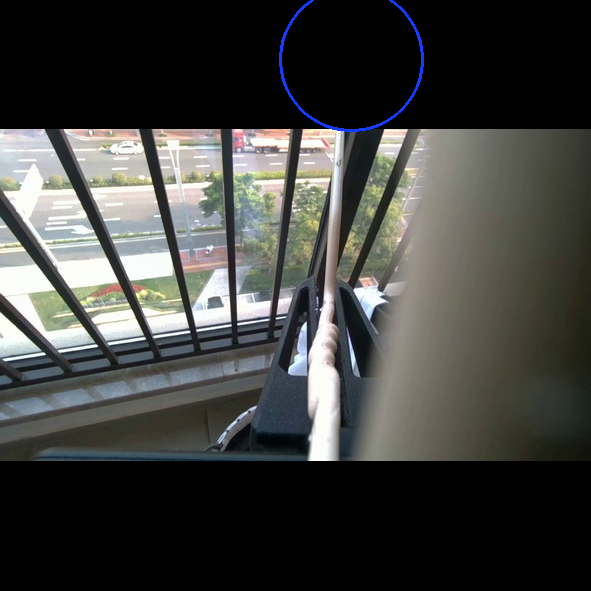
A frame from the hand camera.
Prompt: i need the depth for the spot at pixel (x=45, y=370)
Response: 92.4 cm

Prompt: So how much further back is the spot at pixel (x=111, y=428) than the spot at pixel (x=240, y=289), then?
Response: 18.0 cm

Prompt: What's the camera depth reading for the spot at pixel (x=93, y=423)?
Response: 106.3 cm

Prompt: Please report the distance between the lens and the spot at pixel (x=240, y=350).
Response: 112.7 cm

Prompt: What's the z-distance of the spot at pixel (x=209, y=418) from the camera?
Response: 118.3 cm

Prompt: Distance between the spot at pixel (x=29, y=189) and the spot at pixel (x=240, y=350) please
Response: 75.5 cm

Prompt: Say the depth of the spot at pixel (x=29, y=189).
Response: 55.2 cm

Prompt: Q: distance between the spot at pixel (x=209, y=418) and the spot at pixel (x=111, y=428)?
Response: 35.1 cm

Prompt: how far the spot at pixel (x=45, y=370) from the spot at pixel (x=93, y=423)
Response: 27.1 cm

